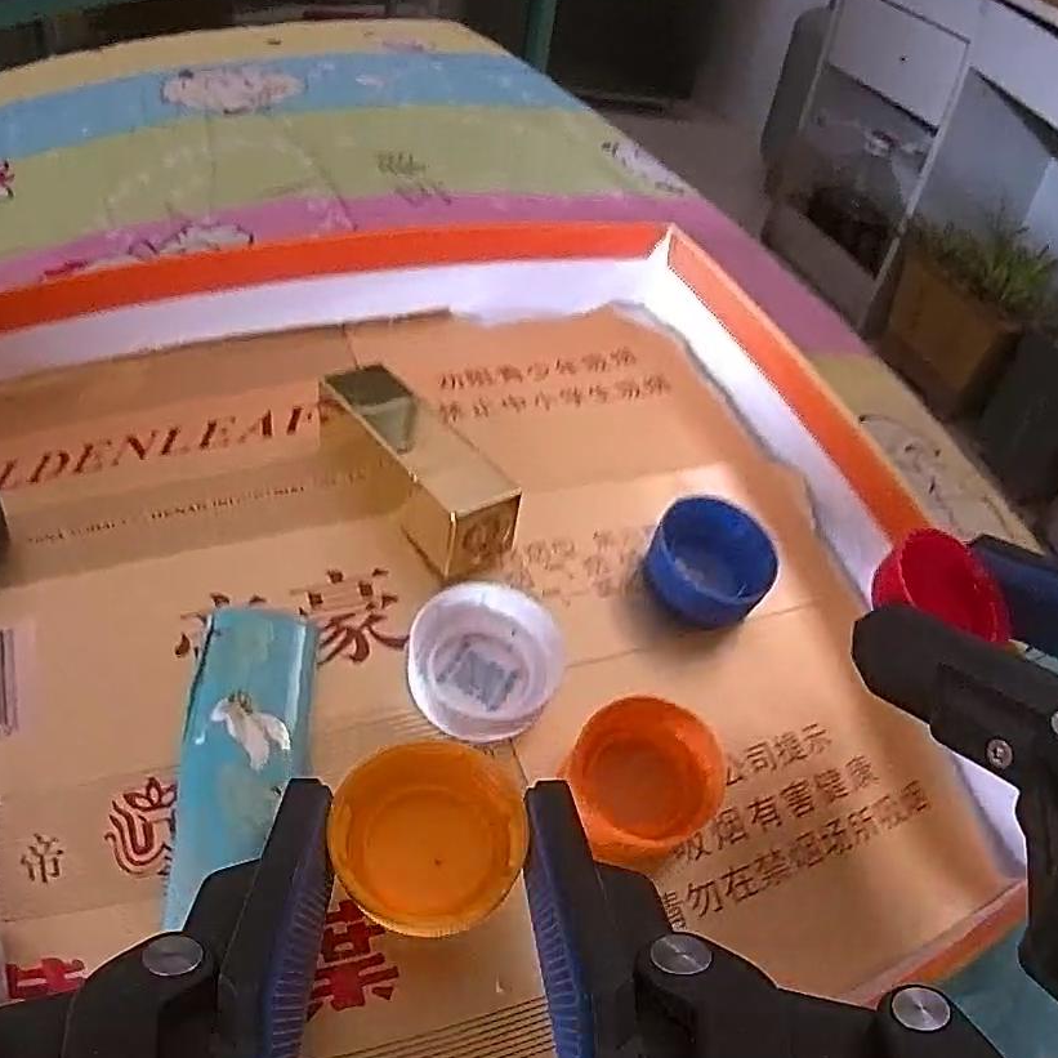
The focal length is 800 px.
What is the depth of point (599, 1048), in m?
0.069
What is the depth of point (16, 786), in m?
0.138
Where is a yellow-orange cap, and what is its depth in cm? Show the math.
Position in the image: (423, 827)
Edges: (384, 750), (472, 926)
Size in the image = sqrt((472 - 384)**2 + (926 - 750)**2) = 197 px
Physical size ~ 3.0 cm
Depth = focal length * physical size / size in the image = 800 * 3.0 / 197 = 12.2 cm
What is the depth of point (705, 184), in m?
1.613
